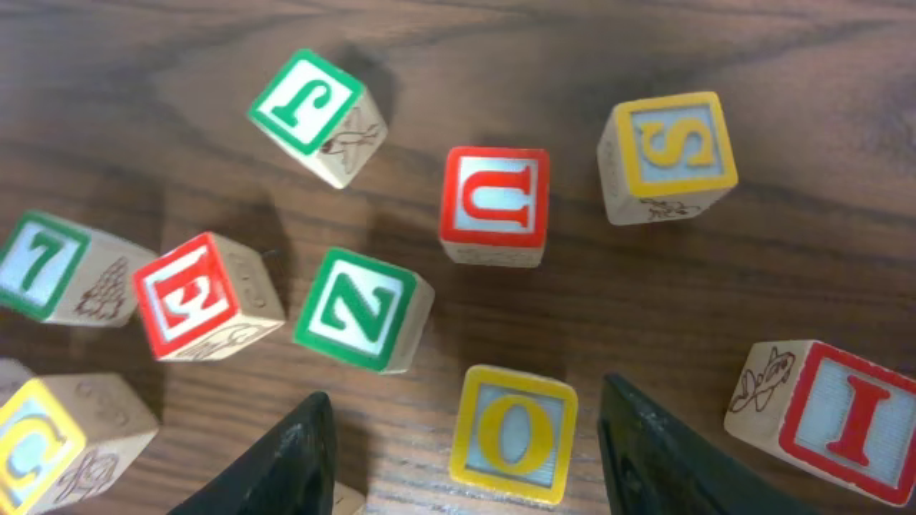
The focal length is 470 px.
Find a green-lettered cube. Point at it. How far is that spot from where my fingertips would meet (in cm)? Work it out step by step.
Where the fingertips would meet: at (452, 425), depth ≈ 9.5 cm
Green-lettered cube: at (364, 316), depth ≈ 13.2 cm
Ahead = object depth - fingertip depth = 13.2 - 9.5 = 3.7 cm
Right of the fingertips ≈ -2.5 cm
Down from the fingertips ≈ -1.7 cm
Total distance = √(ahead² + right² + down²) = √(3.7² + (-2.5)² + (-1.7)²) = 4.8 cm
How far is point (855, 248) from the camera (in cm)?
14.9
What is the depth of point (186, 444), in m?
0.16
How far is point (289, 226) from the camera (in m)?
0.17
